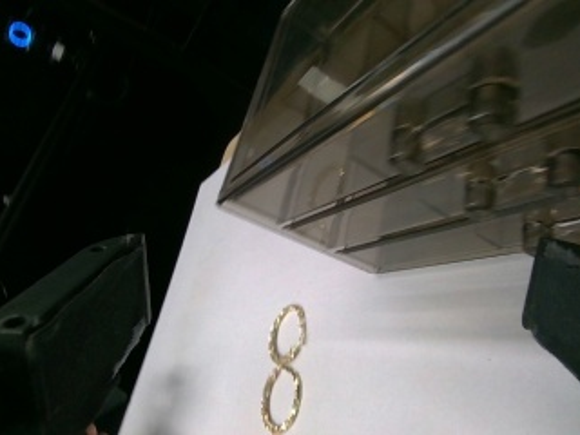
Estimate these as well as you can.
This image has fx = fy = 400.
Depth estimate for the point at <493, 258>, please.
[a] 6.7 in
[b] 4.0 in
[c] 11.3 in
a

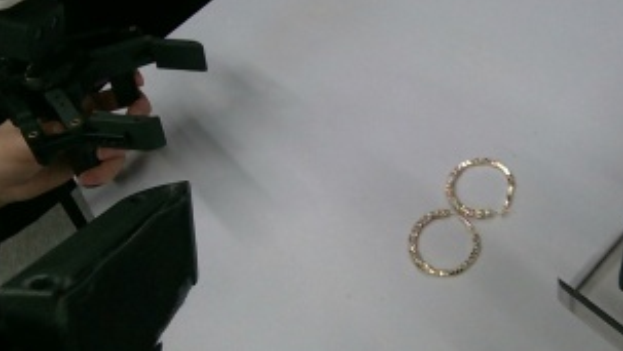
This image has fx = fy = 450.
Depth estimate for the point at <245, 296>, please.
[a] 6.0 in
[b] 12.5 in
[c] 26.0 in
b

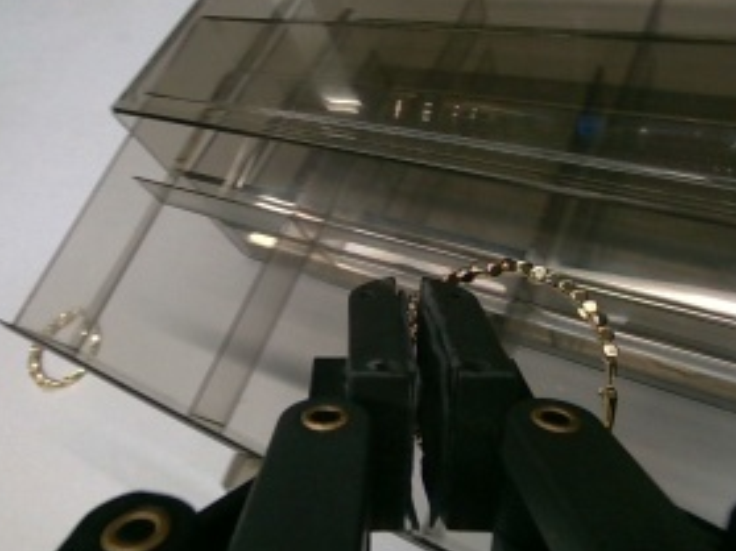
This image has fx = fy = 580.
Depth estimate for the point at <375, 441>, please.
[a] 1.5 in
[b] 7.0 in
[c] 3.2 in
c

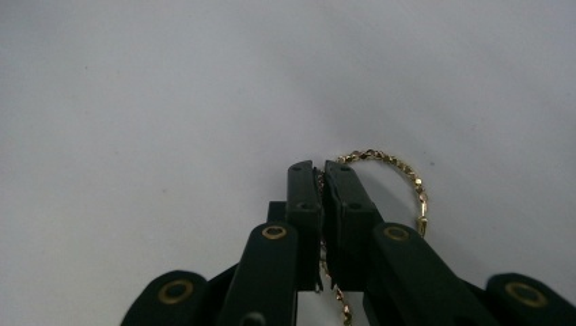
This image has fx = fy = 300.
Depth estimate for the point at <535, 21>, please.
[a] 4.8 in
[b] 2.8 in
a

